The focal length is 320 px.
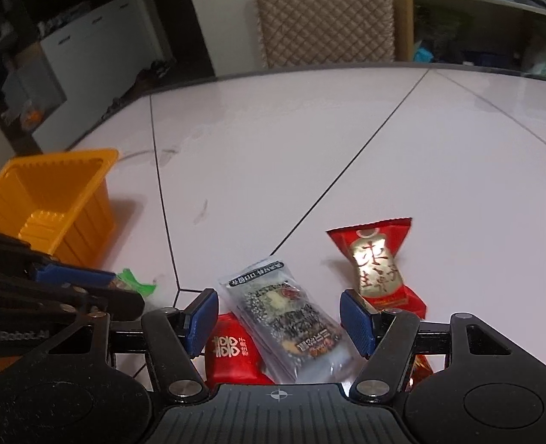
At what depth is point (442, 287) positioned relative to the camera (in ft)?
0.597

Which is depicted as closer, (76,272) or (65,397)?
(65,397)

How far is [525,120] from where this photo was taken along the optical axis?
0.270 meters

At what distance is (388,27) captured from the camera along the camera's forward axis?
30.90 inches

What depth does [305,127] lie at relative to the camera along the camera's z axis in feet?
1.052

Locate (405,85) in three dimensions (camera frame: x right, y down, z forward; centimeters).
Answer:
(16.4, -16.9, 34.8)

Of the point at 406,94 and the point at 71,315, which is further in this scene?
the point at 406,94

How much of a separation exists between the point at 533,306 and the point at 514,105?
0.892 ft

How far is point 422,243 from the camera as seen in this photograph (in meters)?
0.207

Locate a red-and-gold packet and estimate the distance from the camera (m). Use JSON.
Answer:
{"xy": [378, 270], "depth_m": 0.167}

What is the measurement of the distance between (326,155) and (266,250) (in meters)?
0.112

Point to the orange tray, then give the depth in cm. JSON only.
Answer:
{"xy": [48, 197], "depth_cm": 30.2}

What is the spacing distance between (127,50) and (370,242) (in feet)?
9.451

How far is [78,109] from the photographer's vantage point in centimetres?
188.5

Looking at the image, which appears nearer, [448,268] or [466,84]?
[448,268]

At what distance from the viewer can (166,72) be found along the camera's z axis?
263.4 centimetres

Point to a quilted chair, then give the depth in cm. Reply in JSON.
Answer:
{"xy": [322, 4], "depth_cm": 78.9}

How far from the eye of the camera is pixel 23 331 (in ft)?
0.278

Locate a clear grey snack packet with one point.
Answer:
(284, 317)

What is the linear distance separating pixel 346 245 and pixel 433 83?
0.981 ft

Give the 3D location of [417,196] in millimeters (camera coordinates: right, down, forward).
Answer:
(113, -20, 234)
